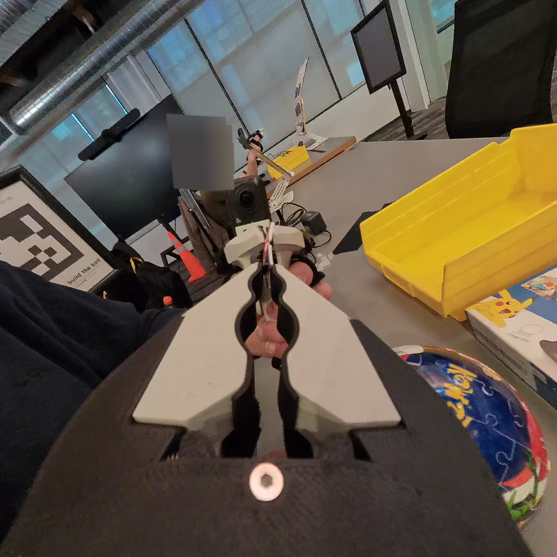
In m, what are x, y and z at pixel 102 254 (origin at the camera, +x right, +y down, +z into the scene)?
(-0.450, -0.060, 0.683)

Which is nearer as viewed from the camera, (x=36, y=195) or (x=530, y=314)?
(x=530, y=314)

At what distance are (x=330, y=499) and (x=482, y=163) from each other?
58.7 cm

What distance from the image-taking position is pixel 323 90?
458.9 centimetres

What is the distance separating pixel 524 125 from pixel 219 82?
4.571 meters

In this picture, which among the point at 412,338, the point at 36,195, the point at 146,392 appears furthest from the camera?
the point at 36,195

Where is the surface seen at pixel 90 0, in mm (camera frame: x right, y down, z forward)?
(-2301, -3370, 3431)

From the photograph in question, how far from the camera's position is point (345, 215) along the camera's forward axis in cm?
87.0

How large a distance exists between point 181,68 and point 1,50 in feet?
7.703

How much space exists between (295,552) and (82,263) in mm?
781

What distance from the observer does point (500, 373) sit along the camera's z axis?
284mm

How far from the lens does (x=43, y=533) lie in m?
0.042

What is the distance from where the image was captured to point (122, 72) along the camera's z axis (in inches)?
154.60

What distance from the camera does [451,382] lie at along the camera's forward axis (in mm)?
173

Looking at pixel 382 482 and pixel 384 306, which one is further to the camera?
pixel 384 306

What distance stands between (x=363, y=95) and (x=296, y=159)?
352.3 centimetres

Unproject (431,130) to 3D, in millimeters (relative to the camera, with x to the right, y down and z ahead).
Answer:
(1809, -1748, 3489)

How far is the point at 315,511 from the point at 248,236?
153 millimetres

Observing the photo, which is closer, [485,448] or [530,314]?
[485,448]

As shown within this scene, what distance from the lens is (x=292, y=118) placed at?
4.697 metres

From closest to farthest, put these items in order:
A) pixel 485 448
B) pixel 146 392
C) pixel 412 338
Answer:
1. pixel 146 392
2. pixel 485 448
3. pixel 412 338

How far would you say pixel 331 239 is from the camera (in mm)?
786

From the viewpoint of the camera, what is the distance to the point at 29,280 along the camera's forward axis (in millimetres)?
353
